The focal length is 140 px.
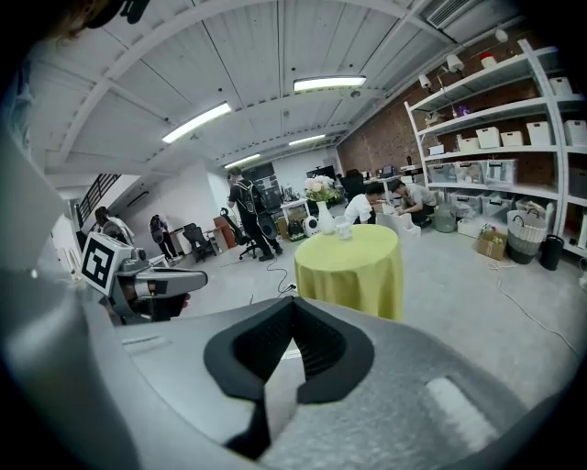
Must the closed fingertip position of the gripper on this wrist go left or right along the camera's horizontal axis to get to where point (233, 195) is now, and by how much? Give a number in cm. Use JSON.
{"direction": "left", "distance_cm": 91.9}

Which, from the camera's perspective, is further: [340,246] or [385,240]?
[340,246]

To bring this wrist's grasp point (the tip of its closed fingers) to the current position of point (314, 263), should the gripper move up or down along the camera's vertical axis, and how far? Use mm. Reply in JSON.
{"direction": "down", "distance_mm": 74}

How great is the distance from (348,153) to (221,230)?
5325 mm

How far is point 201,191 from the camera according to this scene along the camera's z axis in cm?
364.4

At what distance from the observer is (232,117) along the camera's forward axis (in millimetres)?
2272

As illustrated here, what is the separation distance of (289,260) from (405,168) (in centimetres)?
291.1

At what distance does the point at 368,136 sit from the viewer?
3.35m

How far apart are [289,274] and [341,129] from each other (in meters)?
5.01

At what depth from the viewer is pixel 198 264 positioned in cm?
321.2

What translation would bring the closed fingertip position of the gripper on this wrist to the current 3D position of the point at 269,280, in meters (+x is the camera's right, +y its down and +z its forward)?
(-0.308, 0.579, 1.636)

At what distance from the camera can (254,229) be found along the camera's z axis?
2.26 m

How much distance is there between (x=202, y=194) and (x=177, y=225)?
140.9cm

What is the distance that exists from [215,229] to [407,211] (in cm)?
432.6

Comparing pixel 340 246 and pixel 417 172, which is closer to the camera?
pixel 340 246

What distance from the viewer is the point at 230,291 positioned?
1.73m

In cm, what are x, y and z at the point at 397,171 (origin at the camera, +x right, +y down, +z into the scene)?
(261.4, -152.7, 283.9)

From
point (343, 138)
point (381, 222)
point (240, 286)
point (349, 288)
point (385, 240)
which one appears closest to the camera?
point (349, 288)

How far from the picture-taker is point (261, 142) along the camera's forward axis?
13.377 feet

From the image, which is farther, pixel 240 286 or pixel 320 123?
pixel 320 123

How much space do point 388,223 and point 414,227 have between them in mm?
394

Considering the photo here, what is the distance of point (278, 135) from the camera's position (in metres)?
3.90

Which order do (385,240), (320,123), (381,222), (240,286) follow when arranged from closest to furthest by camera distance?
(385,240)
(240,286)
(381,222)
(320,123)

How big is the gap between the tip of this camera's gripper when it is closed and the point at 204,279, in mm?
159

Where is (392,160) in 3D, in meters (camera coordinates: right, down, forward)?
(2.519, -1.834, 2.872)

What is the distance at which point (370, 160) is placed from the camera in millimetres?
3737

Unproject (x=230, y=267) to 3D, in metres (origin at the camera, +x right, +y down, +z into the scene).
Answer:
(-1.217, 0.691, 2.522)
